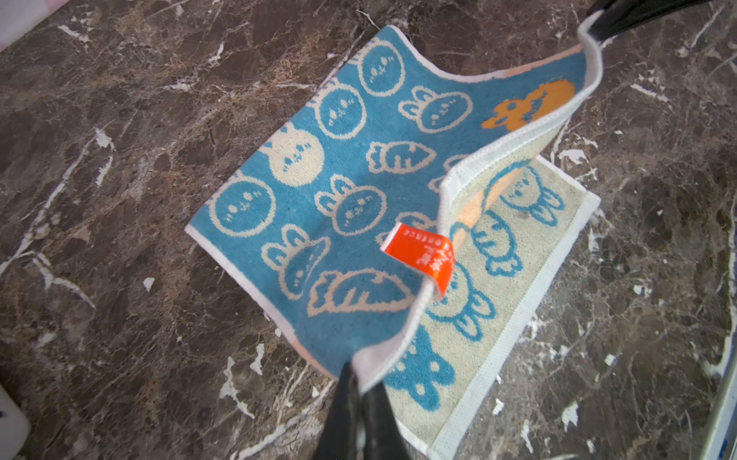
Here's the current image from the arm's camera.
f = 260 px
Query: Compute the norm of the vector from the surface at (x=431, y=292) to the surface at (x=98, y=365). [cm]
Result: Around 26.1 cm, point to point.
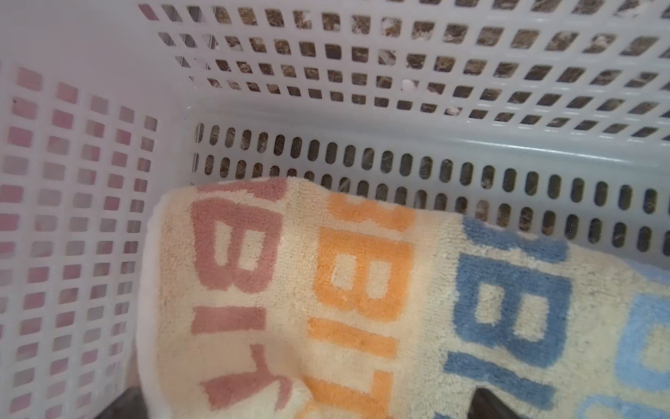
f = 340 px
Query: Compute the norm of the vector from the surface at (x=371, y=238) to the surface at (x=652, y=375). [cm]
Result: Around 11.4 cm, point to point.
